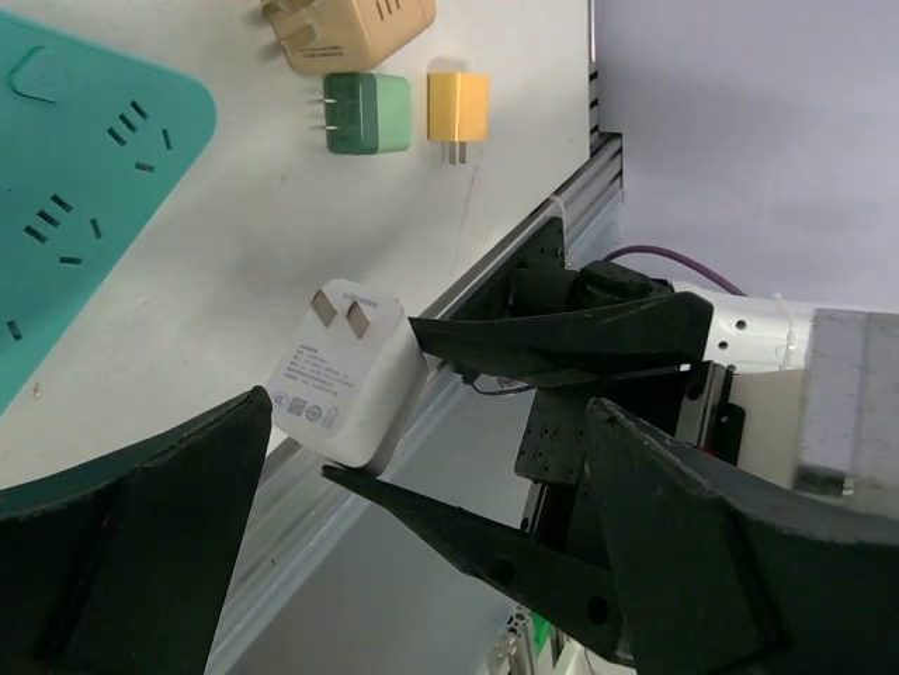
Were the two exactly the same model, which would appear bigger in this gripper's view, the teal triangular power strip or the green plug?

The teal triangular power strip.

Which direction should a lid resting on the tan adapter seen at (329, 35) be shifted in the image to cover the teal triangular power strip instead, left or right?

Left.

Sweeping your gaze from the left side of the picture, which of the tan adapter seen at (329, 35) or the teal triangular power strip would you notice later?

The tan adapter.

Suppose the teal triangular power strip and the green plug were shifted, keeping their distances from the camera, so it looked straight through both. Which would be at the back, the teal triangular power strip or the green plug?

The green plug.

